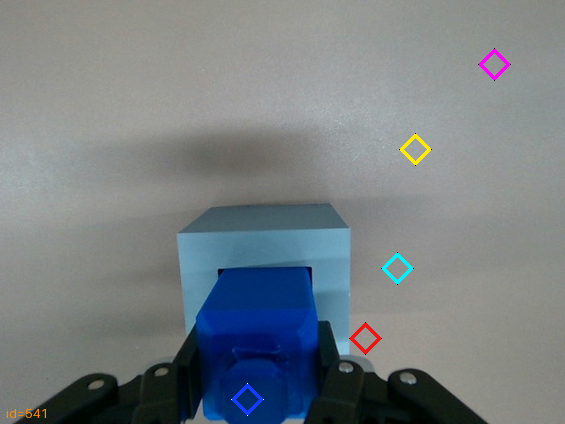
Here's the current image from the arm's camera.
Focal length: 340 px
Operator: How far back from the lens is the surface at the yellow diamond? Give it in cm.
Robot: 24.5 cm.
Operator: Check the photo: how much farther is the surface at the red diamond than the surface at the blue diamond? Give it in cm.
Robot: 15.7 cm.
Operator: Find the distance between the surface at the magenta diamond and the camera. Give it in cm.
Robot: 23.4 cm.
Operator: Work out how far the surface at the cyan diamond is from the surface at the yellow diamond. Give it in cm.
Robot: 9.0 cm.
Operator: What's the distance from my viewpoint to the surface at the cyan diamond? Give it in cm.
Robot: 26.2 cm.
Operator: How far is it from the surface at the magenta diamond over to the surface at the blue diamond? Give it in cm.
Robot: 25.8 cm.
